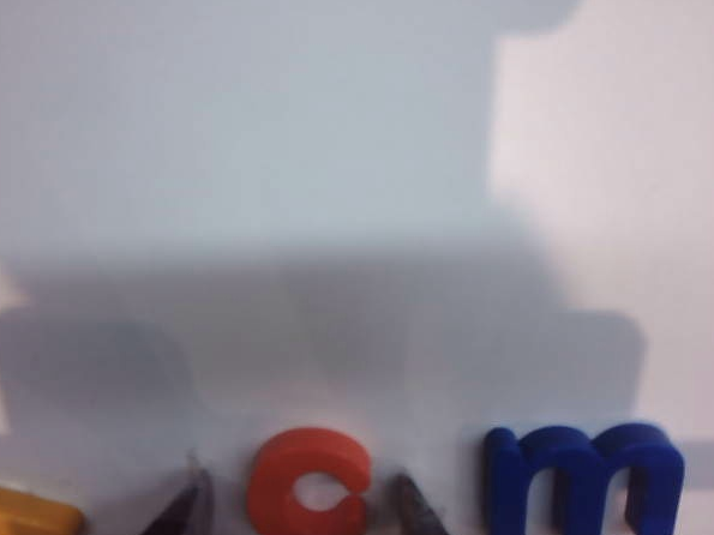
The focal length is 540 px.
How far into the scene is the yellow letter located at column 17, row 521, counting from the camera? Answer in a sentence.
The camera is separated from the yellow letter located at column 17, row 521 by 0.098 meters.
What depth would a depth sensor at the camera report for the surface at column 648, row 83? Answer in a sentence.
Relative to the camera, the surface at column 648, row 83 sits at a depth of 0.079 meters.
Estimate the camera's range to the surface at column 51, row 504. Answer in a sentence.
The z-distance from the camera to the surface at column 51, row 504 is 0.102 meters.
Camera distance of the surface at column 150, row 56? Answer in a sentence.
The camera sees the surface at column 150, row 56 at a depth of 0.078 meters.
From the camera, how far is the surface at column 258, row 52? Answer in a sentence.
The surface at column 258, row 52 is at a depth of 0.078 meters.
From this vantage point, how far off is the surface at column 205, row 311? Answer in a sentence.
The picture puts the surface at column 205, row 311 at a depth of 0.090 meters.
